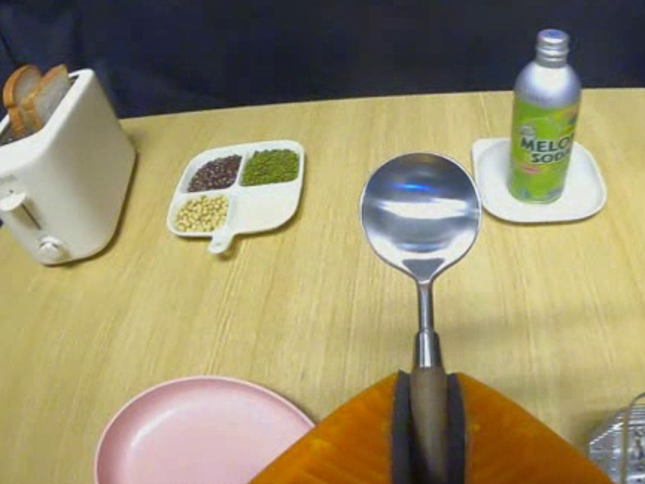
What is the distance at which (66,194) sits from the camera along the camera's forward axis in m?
0.473

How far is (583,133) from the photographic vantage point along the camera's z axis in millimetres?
512

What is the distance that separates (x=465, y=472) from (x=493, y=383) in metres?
0.288

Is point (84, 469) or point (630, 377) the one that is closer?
point (630, 377)

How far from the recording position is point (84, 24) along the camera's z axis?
2.501 ft

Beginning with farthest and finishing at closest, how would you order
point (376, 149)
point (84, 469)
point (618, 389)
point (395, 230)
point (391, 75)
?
1. point (391, 75)
2. point (376, 149)
3. point (84, 469)
4. point (618, 389)
5. point (395, 230)

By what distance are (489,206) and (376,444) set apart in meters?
0.406

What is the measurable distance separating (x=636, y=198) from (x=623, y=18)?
1.062 feet

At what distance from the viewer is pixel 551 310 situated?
0.377m

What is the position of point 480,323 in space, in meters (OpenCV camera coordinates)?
(0.128, 0.081, 0.388)

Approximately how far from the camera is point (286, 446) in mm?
344

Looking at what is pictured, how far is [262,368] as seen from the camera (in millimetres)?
410

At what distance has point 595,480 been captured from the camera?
0.251 ft

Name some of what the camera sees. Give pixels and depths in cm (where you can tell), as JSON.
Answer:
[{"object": "table", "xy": [626, 295], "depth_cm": 36.1}, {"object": "spoon", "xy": [422, 221]}]

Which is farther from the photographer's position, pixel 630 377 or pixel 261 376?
pixel 261 376

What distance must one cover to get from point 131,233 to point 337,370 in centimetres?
32.4

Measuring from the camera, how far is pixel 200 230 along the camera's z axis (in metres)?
0.528

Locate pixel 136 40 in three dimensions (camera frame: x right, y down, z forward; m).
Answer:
(-0.356, -0.392, 0.768)
